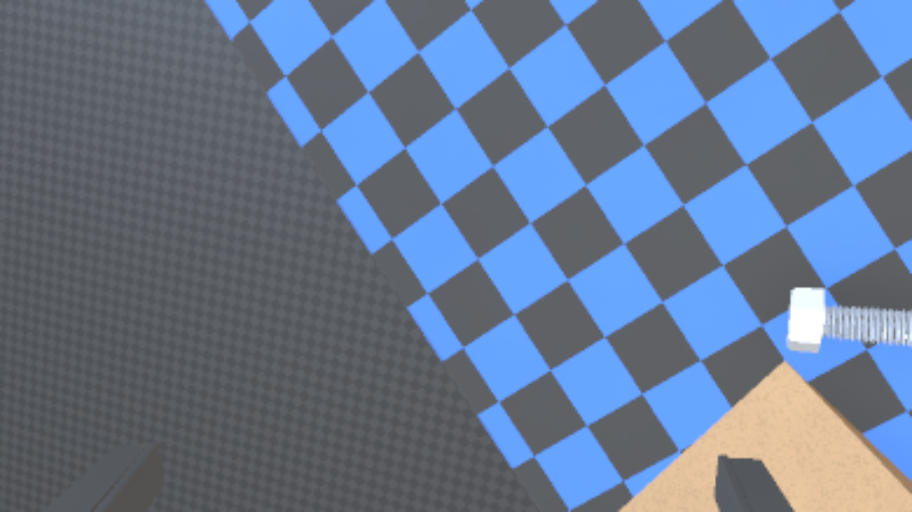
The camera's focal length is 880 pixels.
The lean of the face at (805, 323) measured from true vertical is 88°.
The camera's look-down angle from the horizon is 68°.
